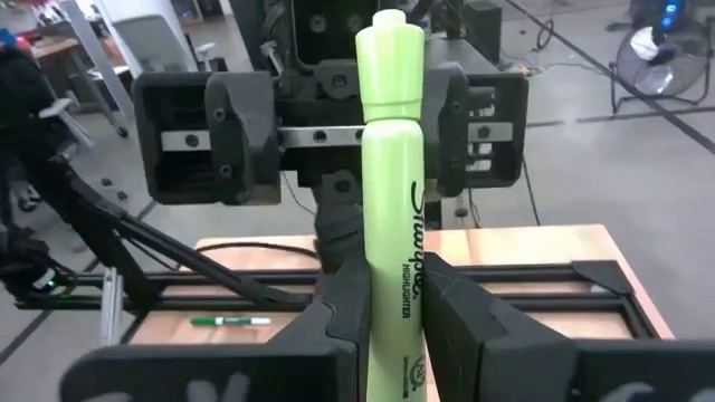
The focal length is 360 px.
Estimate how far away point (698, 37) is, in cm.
247.8
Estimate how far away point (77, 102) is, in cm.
357.1
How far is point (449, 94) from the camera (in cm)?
16.0
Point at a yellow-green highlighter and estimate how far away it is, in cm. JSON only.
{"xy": [389, 201], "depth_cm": 8.9}
